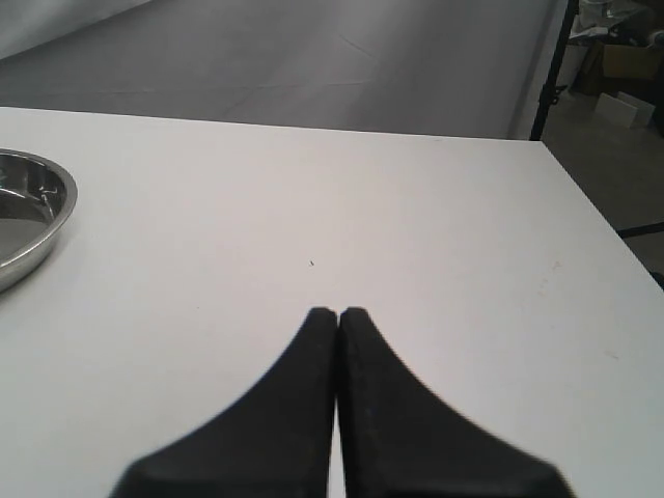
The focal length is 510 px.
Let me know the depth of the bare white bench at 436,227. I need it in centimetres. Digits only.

49

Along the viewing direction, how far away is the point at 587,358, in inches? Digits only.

14

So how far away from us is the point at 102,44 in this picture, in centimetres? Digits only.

93

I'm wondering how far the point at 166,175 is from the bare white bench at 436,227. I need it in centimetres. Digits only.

28

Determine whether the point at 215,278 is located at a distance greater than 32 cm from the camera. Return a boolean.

true

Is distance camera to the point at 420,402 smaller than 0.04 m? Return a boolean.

false

